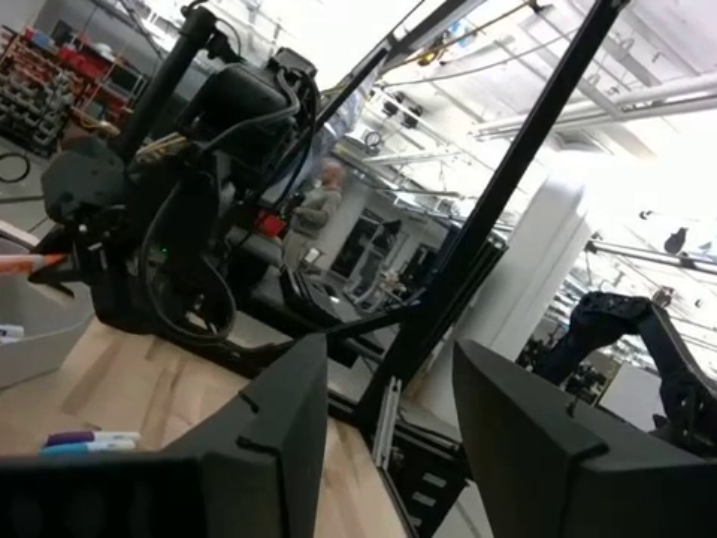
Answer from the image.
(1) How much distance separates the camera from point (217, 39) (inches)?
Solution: It's 44.7 in away.
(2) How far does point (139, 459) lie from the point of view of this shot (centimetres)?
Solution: The depth is 3.6 cm.
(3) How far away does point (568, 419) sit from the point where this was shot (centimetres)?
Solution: About 6.9 cm from the camera.
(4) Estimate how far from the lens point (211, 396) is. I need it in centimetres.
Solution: It's about 68.6 cm away.
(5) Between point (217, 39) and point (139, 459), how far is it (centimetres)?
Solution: Just about 127.3 cm.
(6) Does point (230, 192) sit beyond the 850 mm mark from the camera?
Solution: nope
